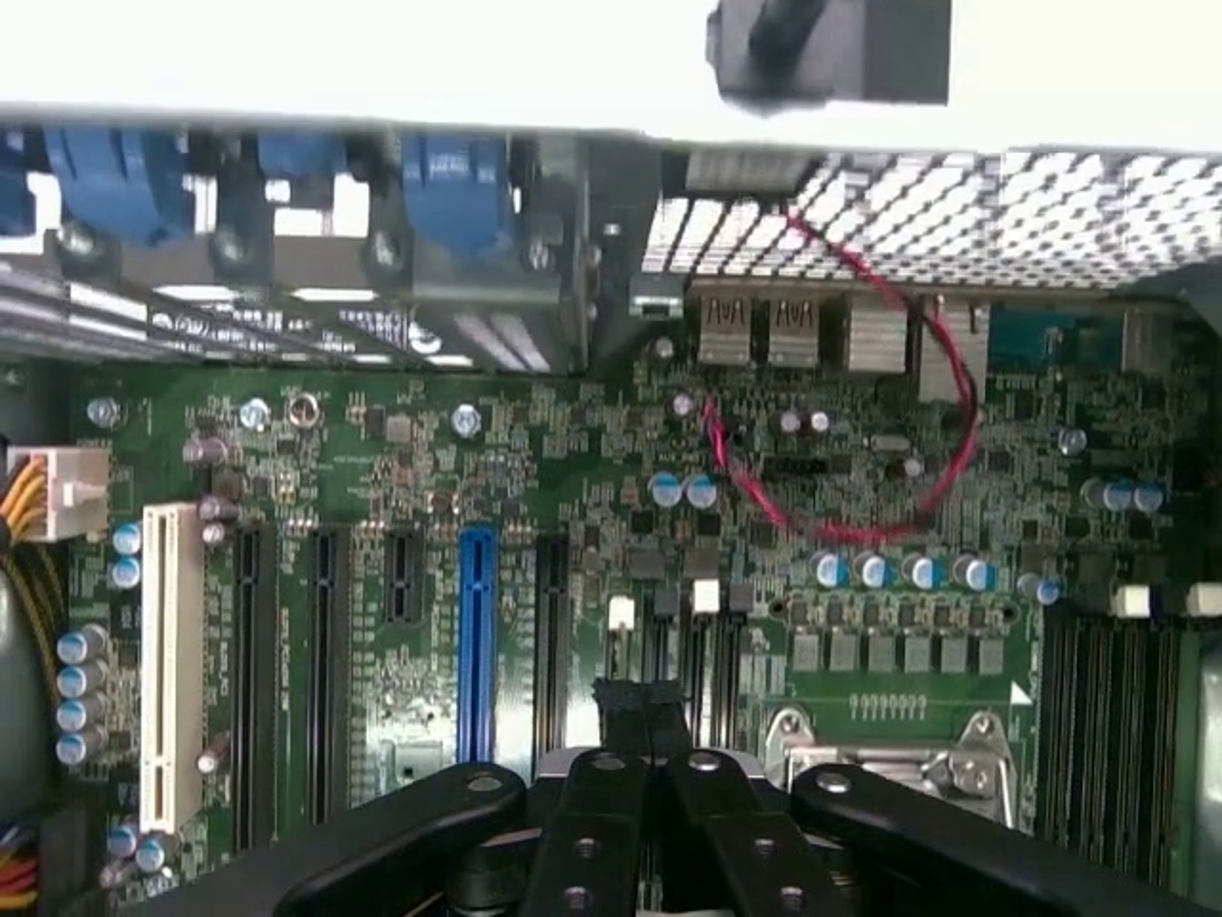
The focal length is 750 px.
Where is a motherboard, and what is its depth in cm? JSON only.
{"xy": [434, 553], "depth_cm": 20.9}
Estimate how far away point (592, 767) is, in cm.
10.7
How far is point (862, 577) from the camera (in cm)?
20.3
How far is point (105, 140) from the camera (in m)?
0.083
